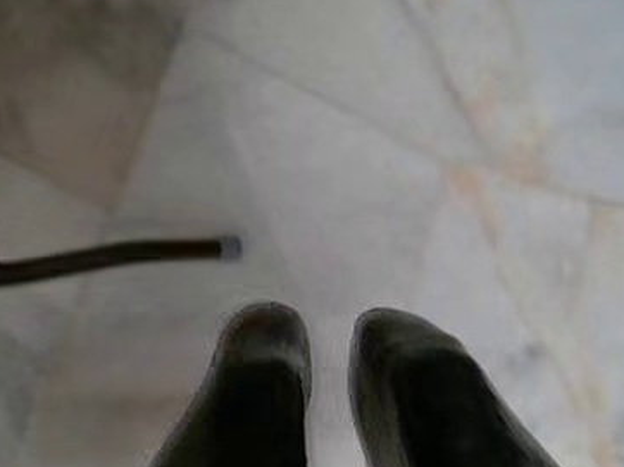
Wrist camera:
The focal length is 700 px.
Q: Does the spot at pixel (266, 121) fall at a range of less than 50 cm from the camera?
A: nope
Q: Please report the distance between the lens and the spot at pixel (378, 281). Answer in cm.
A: 72.6 cm
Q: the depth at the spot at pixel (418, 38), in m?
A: 0.834 m
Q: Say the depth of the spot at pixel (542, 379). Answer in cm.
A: 69.2 cm
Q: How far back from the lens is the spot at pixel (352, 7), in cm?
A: 85.4 cm
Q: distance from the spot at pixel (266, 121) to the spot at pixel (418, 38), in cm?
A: 20.3 cm
